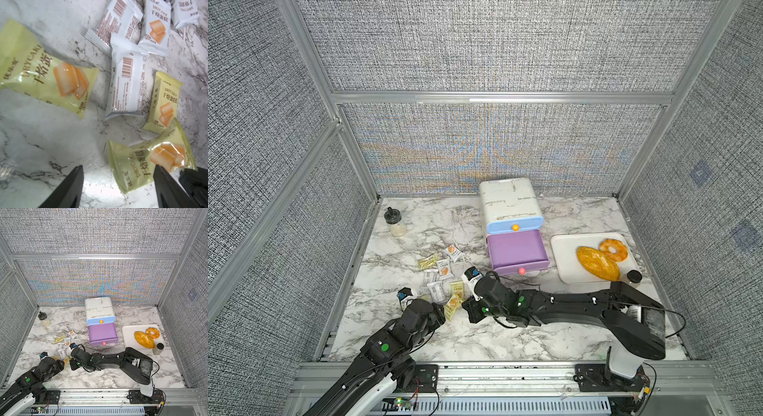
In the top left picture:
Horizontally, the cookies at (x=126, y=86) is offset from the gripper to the right.
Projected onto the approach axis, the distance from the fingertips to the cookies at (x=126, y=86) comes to 6.4 centimetres.
